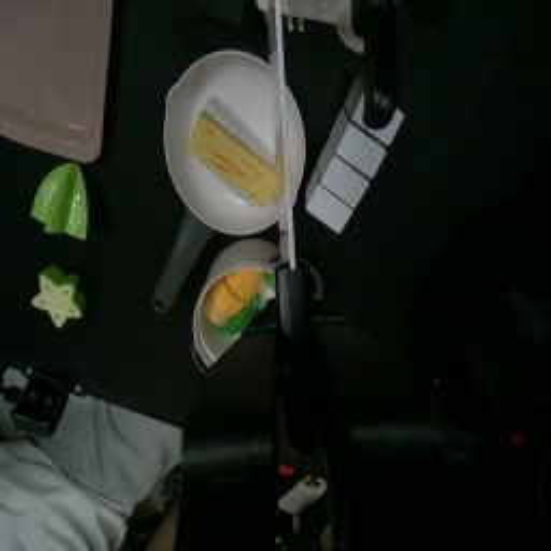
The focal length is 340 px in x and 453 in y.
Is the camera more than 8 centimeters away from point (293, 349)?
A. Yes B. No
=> A
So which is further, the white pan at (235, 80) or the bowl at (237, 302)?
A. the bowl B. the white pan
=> A
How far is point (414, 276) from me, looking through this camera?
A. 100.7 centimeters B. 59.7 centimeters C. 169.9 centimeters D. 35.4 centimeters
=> D
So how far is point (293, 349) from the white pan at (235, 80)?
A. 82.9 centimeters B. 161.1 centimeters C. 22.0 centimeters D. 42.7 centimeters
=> C
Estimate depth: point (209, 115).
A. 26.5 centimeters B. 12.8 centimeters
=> A
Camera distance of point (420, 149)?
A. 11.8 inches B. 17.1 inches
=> A
